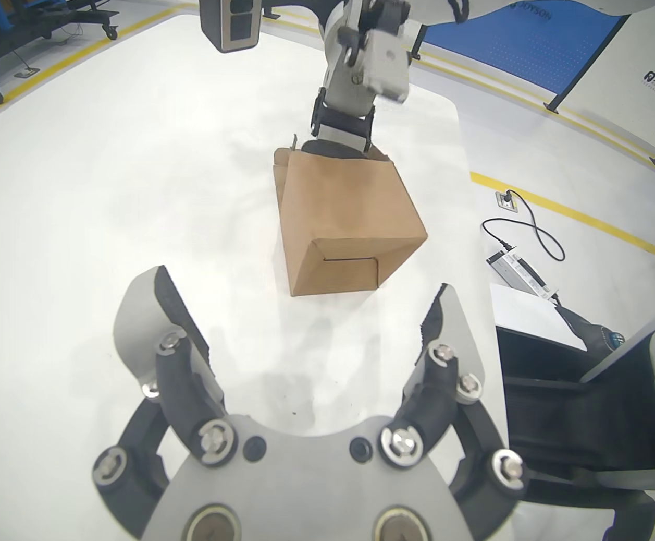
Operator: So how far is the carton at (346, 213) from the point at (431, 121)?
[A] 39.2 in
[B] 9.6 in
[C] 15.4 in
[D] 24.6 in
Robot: C
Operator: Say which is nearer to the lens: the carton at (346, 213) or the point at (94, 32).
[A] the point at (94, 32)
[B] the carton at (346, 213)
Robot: B
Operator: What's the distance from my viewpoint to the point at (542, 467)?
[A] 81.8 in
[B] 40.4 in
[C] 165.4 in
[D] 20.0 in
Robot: D
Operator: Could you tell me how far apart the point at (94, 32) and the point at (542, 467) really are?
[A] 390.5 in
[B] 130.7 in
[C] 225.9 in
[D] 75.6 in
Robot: B
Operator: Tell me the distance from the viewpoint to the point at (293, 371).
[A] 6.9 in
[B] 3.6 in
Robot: A
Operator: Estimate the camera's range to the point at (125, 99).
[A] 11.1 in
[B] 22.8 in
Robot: A
